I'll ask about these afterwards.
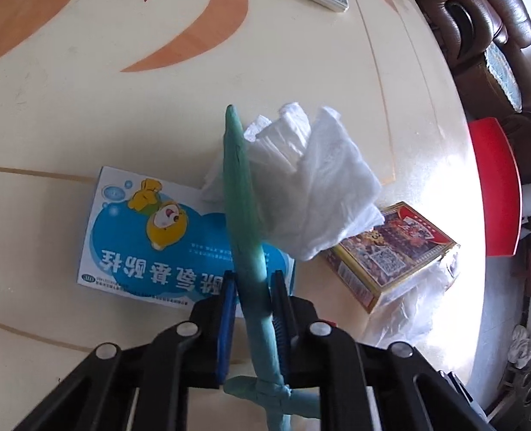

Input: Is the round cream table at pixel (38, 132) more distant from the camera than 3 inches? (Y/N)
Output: Y
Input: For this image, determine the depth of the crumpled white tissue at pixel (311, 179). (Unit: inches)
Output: Approx. 4 inches
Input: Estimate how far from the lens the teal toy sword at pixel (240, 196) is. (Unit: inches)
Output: Approx. 4 inches
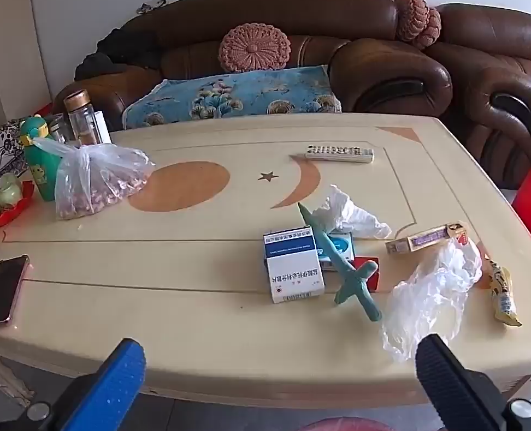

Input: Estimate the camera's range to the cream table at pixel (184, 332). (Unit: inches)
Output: Approx. 15 inches
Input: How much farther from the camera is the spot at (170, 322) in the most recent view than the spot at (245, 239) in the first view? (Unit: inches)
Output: 11 inches
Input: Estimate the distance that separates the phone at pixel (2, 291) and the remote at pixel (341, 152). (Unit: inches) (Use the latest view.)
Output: Approx. 27 inches
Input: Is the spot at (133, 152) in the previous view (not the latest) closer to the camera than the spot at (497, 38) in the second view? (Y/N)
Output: Y
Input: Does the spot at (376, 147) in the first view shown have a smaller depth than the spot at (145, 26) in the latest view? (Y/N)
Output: Y
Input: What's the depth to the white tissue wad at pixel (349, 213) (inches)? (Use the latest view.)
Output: Approx. 16 inches
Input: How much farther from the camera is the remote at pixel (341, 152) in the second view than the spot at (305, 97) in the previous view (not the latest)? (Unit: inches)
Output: 19 inches
